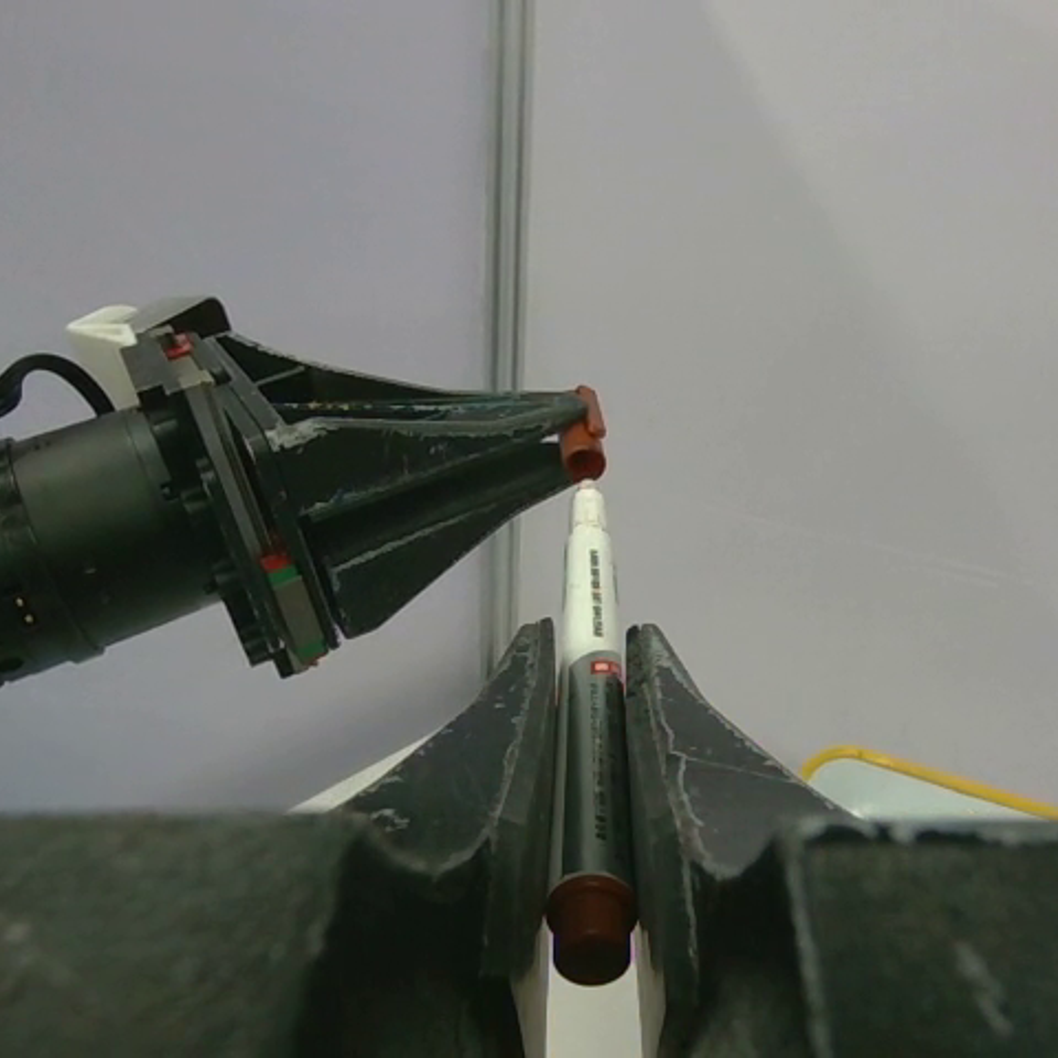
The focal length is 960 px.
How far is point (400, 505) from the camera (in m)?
0.24
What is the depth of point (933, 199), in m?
0.71
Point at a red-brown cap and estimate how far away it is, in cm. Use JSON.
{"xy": [591, 902], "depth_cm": 10.0}
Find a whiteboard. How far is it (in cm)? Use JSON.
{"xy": [1032, 287], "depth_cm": 68.9}
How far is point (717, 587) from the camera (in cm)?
89.7
